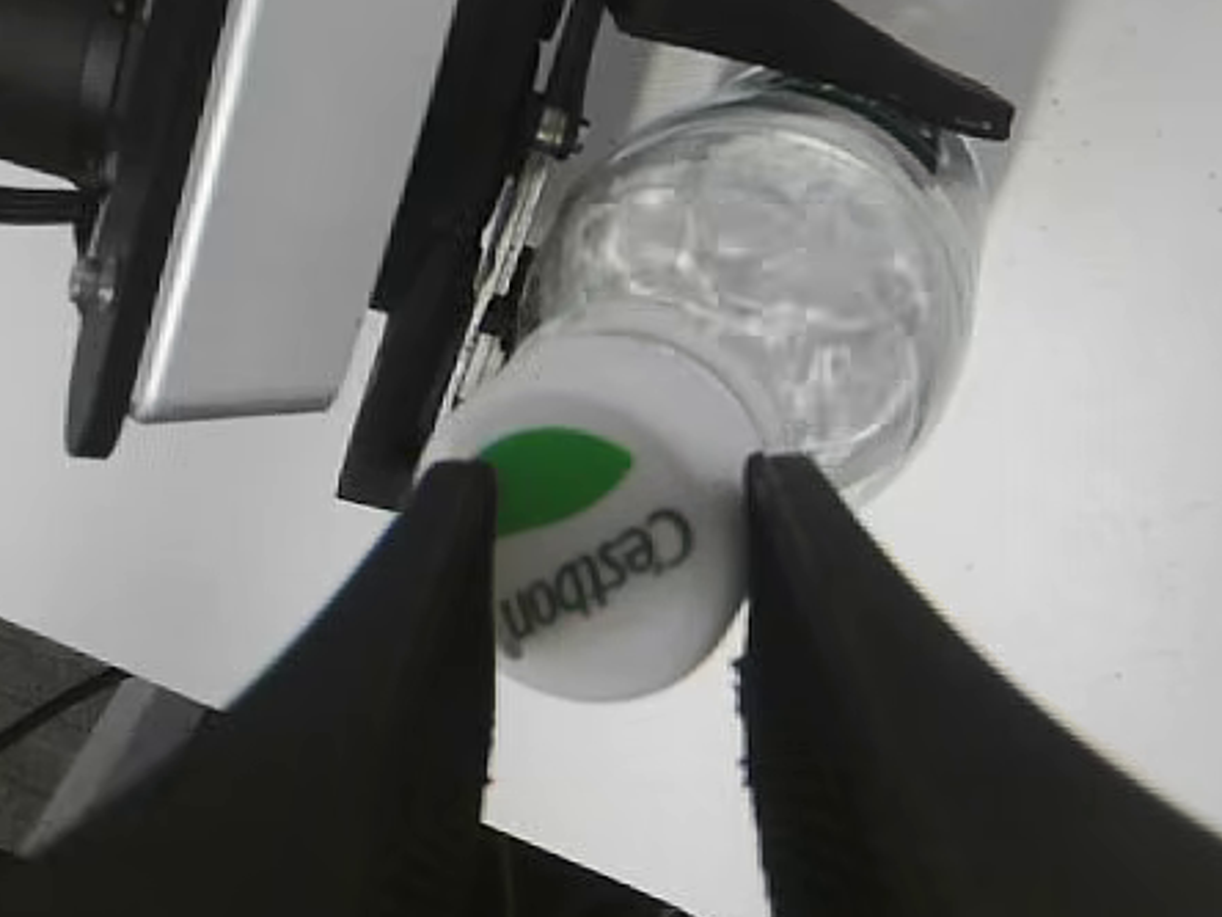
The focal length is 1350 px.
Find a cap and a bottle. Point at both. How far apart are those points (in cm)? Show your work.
Cap: at (615, 439), depth ~ 11.1 cm
Bottle: at (749, 287), depth ~ 15.4 cm
Difference across the image ~ 1.9 cm
Depth difference = 15.4 - 11.1 = 4.3 cm
Straight-line distance = sqrt(difference across the image**2 + depth difference**2) = sqrt(1.9**2 + 4.3**2) = 4.7 cm
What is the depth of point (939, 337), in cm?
16.5
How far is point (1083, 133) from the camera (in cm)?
26.2
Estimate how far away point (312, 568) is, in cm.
34.2
